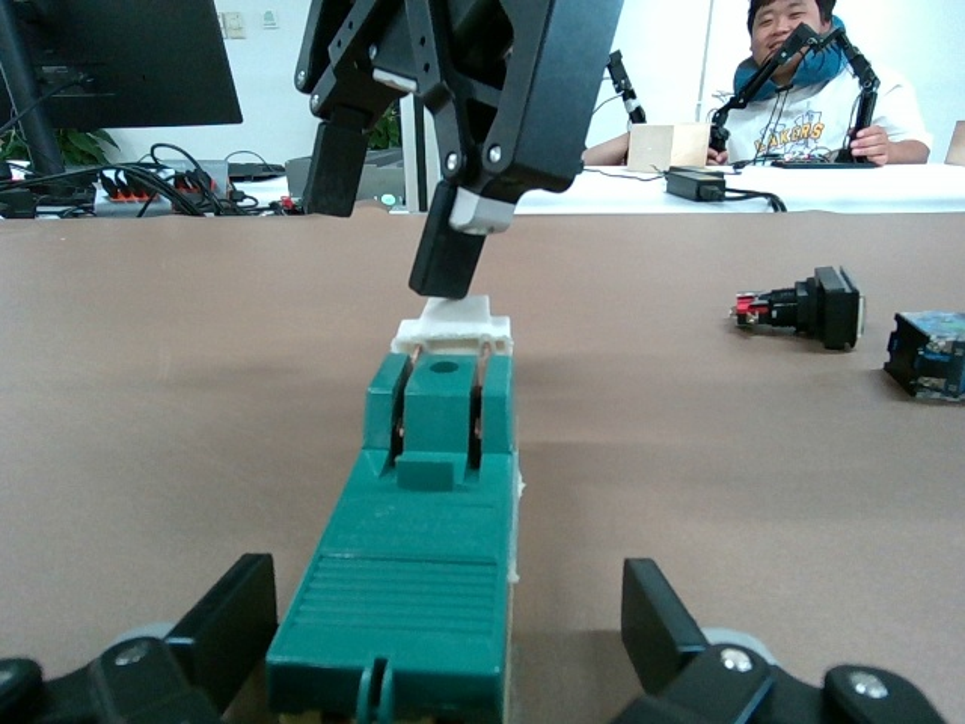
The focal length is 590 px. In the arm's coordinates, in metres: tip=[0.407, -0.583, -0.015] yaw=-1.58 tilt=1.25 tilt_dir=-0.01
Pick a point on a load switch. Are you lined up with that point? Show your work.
Load switch: at (430, 558)
Going straight down, the gripper lands at: (450, 589)
Error right in the image ≈ -0.002 m
Error up in the image ≈ -0.028 m (as if seen from straight overhead; perspective puts the point's pixel above the landing spot)
Image right, in the arm's axes = (cos(yaw), sin(yaw)) = (cos(-1.58), sin(-1.58)) = (-0.009, -1.000)
Image up, in the arm's axes = (-sin(yaw), cos(yaw)) = (1.000, -0.009)
Move = error right * image right + error up * image up = -0.002 * (-0.009, -1.000) + (-0.028) * (1.000, -0.009) = (-0.028, 0.002) m
Target = tip + move = (0.407, -0.583) + (-0.028, 0.002) = (0.379, -0.581) m
Length of the move = sqrt((-0.028)^2 + 0.002^2) = 0.028 m
Lined up (within 0.02 m)? 0.028 >= 0.02, so no
